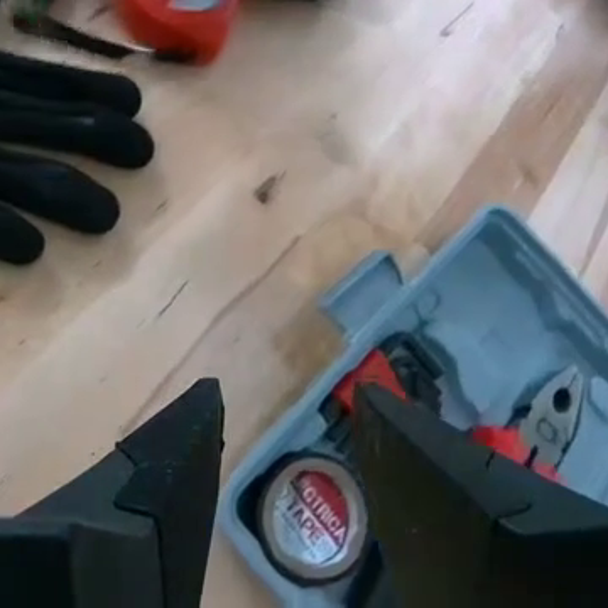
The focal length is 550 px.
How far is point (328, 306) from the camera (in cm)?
21.0
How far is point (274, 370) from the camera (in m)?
0.222
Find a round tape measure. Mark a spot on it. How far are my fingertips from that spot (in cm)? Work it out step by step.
Where the fingertips would meet: pixel (284, 404), depth ~ 11.0 cm
Round tape measure: pixel (309, 509), depth ~ 19.1 cm
Forward = object depth - fingertip depth = 19.1 - 11.0 = 8.1 cm
Right of the fingertips ~ 1.6 cm
Down from the fingertips ~ 5.1 cm
Distance = sqrt(forward**2 + right**2 + down**2) = sqrt(8.1**2 + 1.6**2 + 5.1**2) = 9.7 cm
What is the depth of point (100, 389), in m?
0.198
